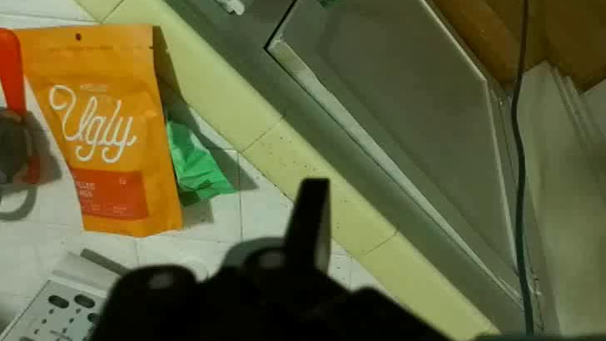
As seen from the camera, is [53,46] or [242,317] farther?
[53,46]

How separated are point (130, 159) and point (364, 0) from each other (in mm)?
514

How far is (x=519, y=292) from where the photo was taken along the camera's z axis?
716 millimetres

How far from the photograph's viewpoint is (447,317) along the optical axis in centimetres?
60.7

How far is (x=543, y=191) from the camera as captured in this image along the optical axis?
42.50 inches

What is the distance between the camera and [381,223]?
0.557 meters

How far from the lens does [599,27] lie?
1279 mm

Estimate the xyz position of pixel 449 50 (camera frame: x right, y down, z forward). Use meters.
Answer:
(0.291, -0.240, 1.186)

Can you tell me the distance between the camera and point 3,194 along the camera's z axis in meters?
0.630

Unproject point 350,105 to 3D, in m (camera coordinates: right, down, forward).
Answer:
(0.051, -0.069, 0.637)

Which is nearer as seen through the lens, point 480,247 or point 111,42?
point 111,42

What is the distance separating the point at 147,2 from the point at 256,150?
0.491 ft

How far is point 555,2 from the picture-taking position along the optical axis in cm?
126.5

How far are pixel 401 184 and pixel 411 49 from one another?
394 millimetres

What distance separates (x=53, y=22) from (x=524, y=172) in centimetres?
80.7

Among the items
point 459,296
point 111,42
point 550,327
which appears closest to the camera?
point 111,42

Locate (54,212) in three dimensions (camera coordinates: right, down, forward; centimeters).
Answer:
(-24.0, 4.0, 63.6)

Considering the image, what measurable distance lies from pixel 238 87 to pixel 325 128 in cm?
10.4

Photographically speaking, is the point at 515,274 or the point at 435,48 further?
the point at 435,48

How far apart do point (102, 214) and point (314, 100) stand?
0.218m

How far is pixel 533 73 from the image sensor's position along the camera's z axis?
135.7 cm

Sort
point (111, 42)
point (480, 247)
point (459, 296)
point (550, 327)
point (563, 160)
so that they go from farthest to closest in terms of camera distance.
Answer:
point (563, 160) > point (550, 327) > point (480, 247) > point (459, 296) > point (111, 42)

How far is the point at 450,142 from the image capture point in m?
0.843
